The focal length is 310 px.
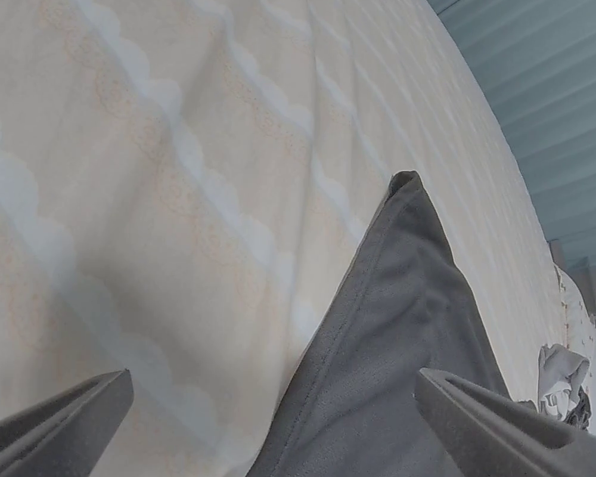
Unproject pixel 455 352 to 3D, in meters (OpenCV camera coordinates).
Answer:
(0.143, 0.102, 0.258)

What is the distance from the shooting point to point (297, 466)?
12.8 centimetres

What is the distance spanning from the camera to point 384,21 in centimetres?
40.8

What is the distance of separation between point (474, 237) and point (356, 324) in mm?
297

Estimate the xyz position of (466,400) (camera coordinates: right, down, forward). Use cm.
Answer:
(4.6, 4.3, 7.3)

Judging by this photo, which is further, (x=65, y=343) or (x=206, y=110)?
(x=206, y=110)

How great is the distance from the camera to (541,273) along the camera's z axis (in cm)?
83.0

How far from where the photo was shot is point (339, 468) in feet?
0.469

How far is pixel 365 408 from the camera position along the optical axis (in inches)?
6.53

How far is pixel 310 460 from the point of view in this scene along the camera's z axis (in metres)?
0.133

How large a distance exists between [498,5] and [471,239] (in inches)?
51.23

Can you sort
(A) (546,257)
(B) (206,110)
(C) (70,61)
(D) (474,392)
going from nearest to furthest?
(D) (474,392), (C) (70,61), (B) (206,110), (A) (546,257)

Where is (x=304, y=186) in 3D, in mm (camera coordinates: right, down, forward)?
(4, -30, 180)

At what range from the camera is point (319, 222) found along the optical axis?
0.609 ft

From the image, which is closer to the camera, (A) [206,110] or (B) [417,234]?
(A) [206,110]

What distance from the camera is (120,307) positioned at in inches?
4.04

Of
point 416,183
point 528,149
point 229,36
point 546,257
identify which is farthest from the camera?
point 528,149

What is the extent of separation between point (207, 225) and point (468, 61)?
155.2cm

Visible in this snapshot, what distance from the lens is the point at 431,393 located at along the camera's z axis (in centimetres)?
8.7

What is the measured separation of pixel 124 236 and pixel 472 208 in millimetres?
449

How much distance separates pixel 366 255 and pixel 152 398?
0.496 feet

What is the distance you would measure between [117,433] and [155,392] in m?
0.021

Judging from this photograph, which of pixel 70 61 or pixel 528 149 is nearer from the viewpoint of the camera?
pixel 70 61
